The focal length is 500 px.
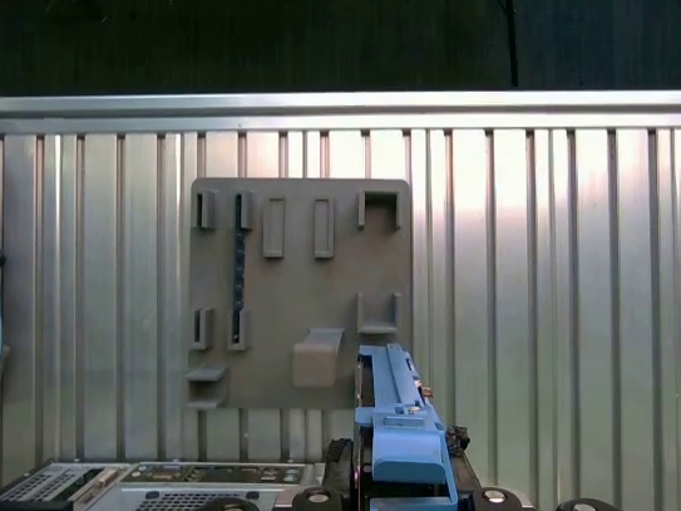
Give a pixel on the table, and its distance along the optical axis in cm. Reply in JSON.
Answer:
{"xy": [591, 298], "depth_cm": 46.3}

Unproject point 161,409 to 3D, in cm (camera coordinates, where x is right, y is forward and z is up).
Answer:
(-17.2, 48.3, -14.8)

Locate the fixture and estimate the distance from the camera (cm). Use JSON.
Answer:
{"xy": [296, 285], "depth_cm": 46.6}

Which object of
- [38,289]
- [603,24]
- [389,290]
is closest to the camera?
[389,290]

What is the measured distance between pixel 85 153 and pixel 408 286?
33.5 centimetres

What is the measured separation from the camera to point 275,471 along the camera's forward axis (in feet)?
1.463

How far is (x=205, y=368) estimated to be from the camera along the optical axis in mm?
459

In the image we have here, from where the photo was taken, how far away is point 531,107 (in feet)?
1.537

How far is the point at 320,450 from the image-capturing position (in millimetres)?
472

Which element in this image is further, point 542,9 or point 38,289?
point 542,9

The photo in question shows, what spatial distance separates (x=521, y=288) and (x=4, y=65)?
57.63 inches

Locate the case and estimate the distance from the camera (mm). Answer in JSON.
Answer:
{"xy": [114, 494], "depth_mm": 409}

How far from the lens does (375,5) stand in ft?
4.232

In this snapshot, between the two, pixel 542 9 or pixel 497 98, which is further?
pixel 542 9

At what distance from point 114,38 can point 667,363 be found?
56.03 inches

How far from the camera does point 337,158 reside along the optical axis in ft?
1.560

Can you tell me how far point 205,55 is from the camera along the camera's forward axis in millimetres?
1310

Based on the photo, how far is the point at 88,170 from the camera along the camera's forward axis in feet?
1.600

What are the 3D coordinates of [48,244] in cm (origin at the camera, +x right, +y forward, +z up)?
(-28.2, 48.9, 1.1)

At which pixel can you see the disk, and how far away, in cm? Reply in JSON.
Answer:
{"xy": [395, 404], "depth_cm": 15.7}

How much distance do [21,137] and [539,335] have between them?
0.535 meters
